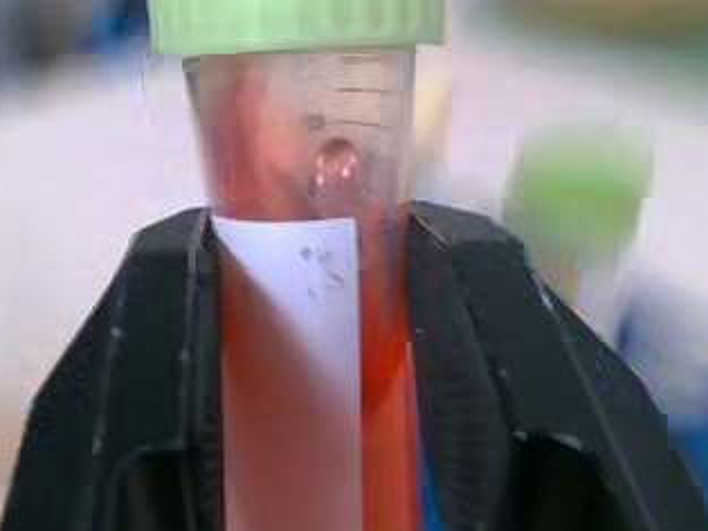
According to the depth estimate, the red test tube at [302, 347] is 9.5 centimeters from the camera.
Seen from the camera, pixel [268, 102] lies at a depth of 8.6 centimeters.
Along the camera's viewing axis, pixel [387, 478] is 10.4 centimeters out.
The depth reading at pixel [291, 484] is 10.2 centimeters.
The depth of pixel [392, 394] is 10.1 centimeters.
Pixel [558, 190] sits 22.6 centimeters from the camera.
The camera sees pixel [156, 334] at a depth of 7.3 centimeters.
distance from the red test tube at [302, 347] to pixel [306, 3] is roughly 3.6 centimeters
